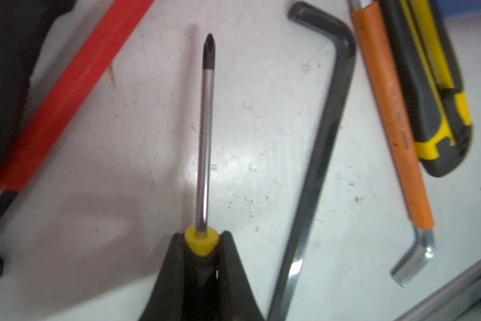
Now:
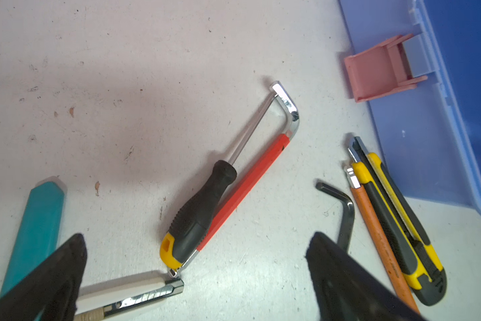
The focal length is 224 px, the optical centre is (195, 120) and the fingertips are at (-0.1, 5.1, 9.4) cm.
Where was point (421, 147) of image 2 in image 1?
out of view
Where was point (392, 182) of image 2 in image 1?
out of view
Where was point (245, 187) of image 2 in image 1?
[120, 23]
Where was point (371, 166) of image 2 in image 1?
out of view
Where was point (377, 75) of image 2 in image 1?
out of view
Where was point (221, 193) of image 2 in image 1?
[33, 37]
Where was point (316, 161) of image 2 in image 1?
out of view
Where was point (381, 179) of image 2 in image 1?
out of view
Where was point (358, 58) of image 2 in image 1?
out of view
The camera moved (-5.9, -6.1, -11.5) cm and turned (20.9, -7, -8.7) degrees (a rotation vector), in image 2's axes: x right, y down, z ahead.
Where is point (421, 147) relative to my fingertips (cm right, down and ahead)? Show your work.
Match in image 1: out of view, so can't triangulate
Depth ≈ 20.5 cm
Right of the camera ≈ 20.8 cm
Down from the camera ≈ 2.3 cm
From the fingertips = (right, down, depth) − fingertips = (20.8, 2.3, 20.5) − (-0.1, 5.1, 9.4) = (20.9, -2.8, 11.1) cm
If I closed now, would that point be between the fingertips? no
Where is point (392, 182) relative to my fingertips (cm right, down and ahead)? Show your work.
Match in image 1: out of view, so can't triangulate
Depth ≈ 22.7 cm
Right of the camera ≈ 20.0 cm
Down from the camera ≈ 5.9 cm
From the fingertips = (right, down, depth) − fingertips = (20.0, 5.9, 22.7) − (-0.1, 5.1, 9.4) = (20.1, 0.8, 13.3) cm
If I closed now, would that point be between the fingertips? no
